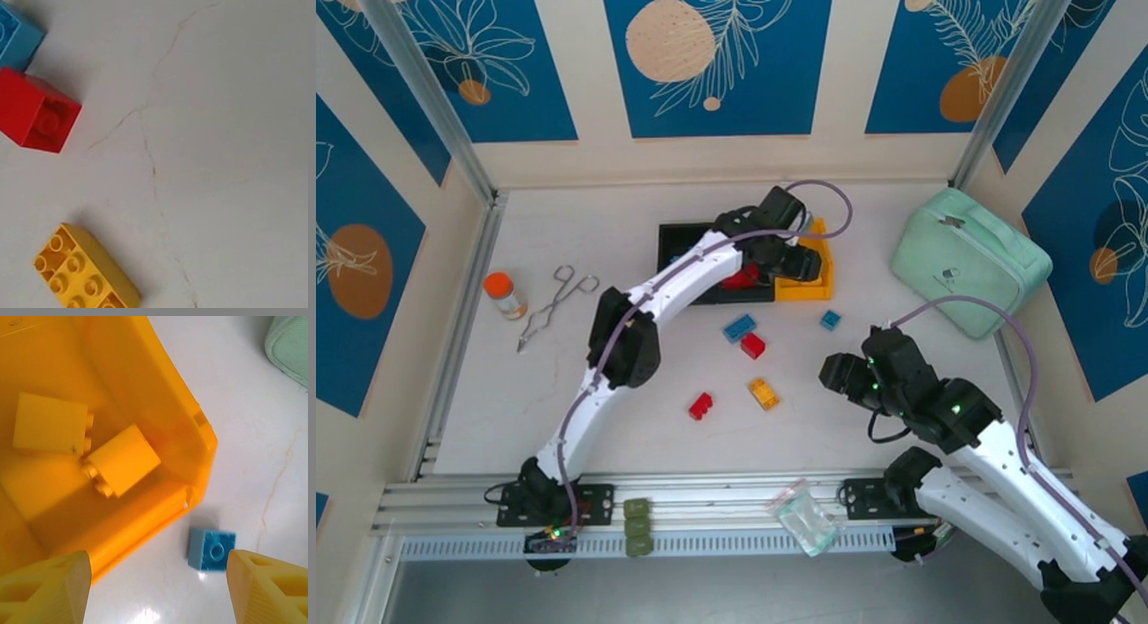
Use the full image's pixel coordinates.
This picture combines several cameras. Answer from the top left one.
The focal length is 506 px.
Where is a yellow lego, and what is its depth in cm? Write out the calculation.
Position in the image: (85, 284)
Edge pixels: (61, 302), (114, 259)
Apparent span = √((114 − 61)² + (302 − 259)²) = 68 px
True span ≈ 3.6 cm
Depth = focal length × true span / apparent span = 506 × 3.6 / 68 = 26.8 cm
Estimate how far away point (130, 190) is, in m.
0.271
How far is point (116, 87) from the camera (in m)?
0.278
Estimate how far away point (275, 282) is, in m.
0.230
